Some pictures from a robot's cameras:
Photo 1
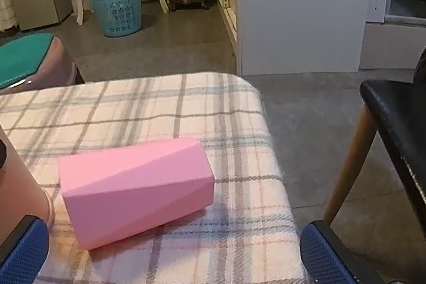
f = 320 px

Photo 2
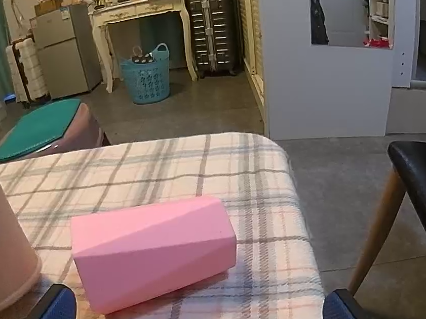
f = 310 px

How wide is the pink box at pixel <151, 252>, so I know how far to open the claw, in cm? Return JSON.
{"value_cm": 5.6}
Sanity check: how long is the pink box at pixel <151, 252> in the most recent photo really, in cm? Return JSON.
{"value_cm": 9.5}
